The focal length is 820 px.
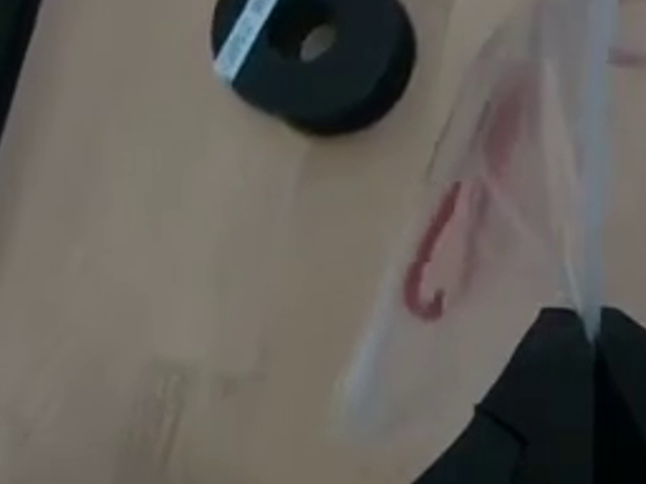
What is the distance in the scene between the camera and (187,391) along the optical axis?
0.334 metres

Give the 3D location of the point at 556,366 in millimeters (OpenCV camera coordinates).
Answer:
(24, 13, 82)

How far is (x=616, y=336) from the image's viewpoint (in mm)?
89

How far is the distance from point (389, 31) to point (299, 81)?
0.036 metres

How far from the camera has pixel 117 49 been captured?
1.162 ft

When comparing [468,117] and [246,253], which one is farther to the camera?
[246,253]

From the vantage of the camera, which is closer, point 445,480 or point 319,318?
point 445,480

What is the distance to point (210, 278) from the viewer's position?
0.335 metres

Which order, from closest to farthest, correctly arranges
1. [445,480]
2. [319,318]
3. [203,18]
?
1. [445,480]
2. [319,318]
3. [203,18]

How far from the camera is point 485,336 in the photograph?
0.299 m

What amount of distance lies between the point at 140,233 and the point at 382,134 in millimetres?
103

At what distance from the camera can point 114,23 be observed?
35.5 centimetres

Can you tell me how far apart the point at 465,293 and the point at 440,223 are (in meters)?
0.028

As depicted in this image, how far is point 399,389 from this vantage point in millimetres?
308

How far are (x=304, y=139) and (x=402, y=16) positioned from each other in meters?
0.064

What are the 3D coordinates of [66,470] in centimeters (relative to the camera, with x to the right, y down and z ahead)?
(-9.4, 8.7, 34.7)

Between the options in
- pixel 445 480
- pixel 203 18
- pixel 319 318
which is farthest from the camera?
pixel 203 18

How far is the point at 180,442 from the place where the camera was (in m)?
0.334

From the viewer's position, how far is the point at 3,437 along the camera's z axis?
14.04 inches

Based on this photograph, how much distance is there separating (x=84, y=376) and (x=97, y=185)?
75mm

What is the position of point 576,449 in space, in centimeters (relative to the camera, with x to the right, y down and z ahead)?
(2.1, 1.7, 6.6)

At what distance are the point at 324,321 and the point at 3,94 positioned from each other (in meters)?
0.161
